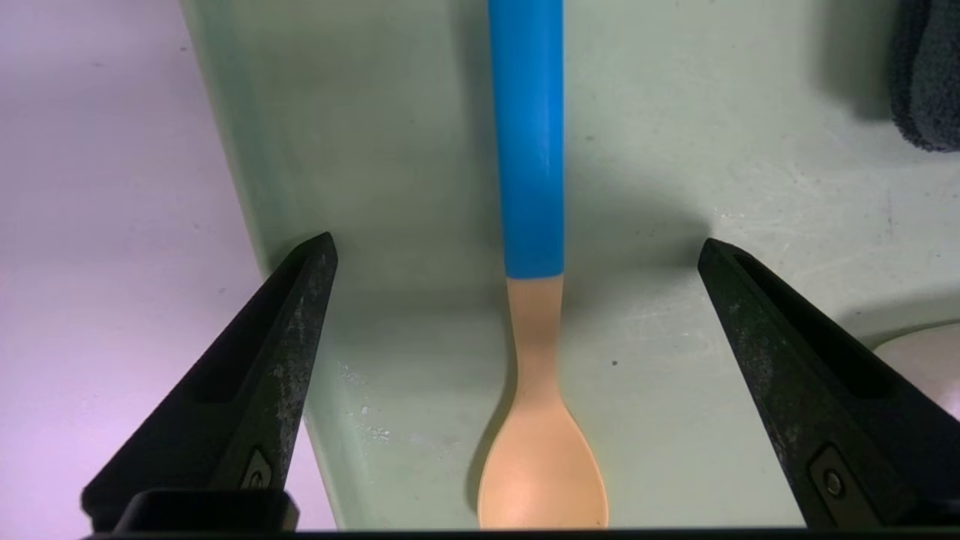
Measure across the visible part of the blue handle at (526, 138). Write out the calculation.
True size ≈ 1.4 cm
Edges: (497, 139), (563, 138)
Apparent size = sqrt((563 - 497)^2 + (139 - 138)^2) = 66 px
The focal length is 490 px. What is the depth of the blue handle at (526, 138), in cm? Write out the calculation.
Depth = focal length * true size / apparent size = 490 * 1.4 / 66 = 10.4 cm
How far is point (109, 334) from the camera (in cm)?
13.8
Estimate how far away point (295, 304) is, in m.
0.095
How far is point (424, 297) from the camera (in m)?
0.132
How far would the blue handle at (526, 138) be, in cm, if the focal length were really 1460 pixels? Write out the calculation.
Depth = focal length * true size / apparent size = 1460 * 1.4 / 66 = 31.0 cm
